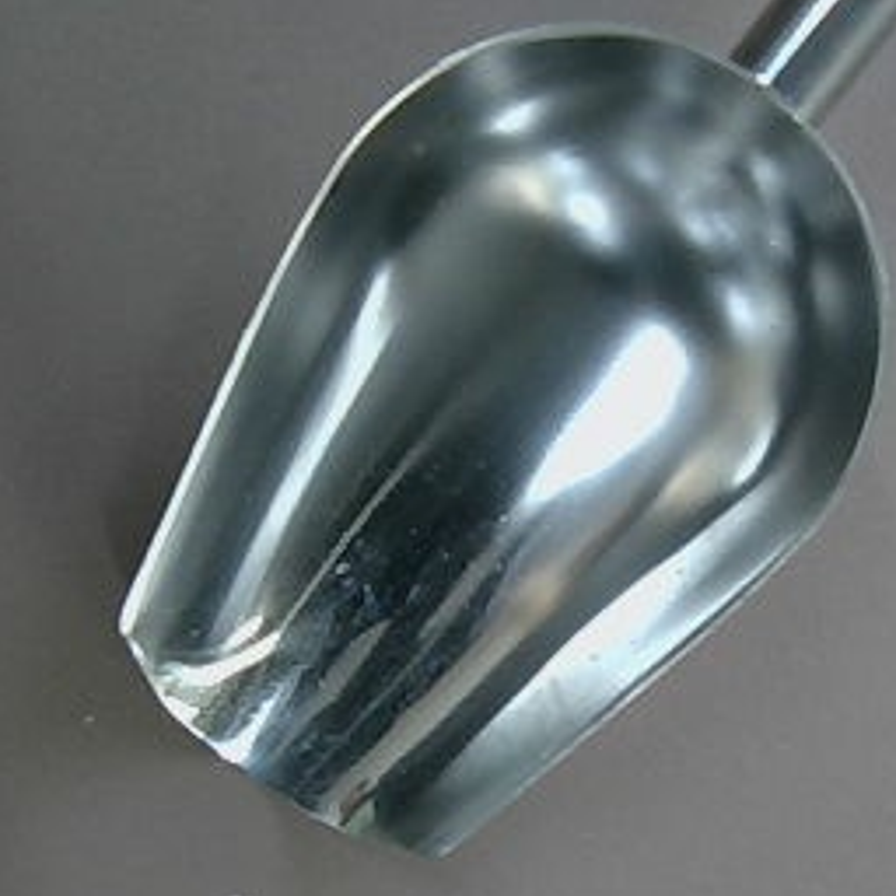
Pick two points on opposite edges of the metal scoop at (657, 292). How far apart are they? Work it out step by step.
Actual size ≈ 9.3 cm
Opposite edges: (355, 141), (872, 399)
Size in the image = √((872 − 355)² + (399 − 141)²) = 578 px
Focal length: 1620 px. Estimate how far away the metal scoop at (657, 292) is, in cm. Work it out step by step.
Distance = focal length × actual size / size in the image = 1620 × 9.3 / 578 = 26.1 cm
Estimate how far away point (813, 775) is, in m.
0.312
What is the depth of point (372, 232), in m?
0.261
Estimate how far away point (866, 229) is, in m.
0.257
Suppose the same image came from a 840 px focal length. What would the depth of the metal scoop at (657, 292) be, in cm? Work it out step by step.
Distance = focal length × actual size / size in the image = 840 × 9.3 / 578 = 13.5 cm
